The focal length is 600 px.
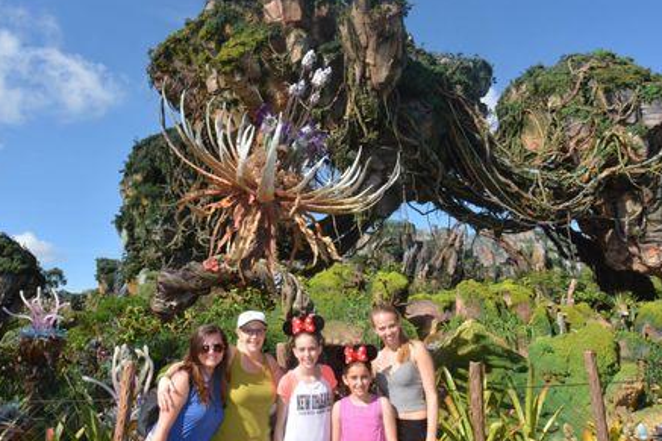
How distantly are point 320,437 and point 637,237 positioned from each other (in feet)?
51.1

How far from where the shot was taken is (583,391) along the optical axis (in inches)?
234

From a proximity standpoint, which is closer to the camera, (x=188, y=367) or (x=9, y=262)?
(x=188, y=367)

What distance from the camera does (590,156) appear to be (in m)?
16.2

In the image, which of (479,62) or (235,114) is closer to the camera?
(235,114)

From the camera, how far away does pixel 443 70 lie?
16491mm

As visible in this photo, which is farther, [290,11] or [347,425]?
[290,11]

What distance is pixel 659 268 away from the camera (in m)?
16.0

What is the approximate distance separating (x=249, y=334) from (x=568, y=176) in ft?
49.3

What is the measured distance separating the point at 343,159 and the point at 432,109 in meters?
3.14

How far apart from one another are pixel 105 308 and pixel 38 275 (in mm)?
14022

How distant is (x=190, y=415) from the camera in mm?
2689

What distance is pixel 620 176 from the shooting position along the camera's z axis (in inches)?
643

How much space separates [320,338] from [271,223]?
4.39m

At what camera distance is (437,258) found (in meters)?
19.1

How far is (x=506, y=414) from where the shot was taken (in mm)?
5834

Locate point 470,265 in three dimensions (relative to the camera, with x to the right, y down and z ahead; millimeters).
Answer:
(6114, 1990, 26238)

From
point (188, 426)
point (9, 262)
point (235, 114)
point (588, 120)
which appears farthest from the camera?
point (9, 262)

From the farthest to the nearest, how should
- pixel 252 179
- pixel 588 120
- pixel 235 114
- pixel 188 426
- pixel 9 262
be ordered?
pixel 9 262
pixel 588 120
pixel 235 114
pixel 252 179
pixel 188 426

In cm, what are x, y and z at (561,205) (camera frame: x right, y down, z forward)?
(624, -41, 1621)

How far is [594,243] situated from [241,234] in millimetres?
14200

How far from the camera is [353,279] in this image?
10288 millimetres

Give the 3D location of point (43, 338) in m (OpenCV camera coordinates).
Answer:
(-2.55, 1.05, 5.28)
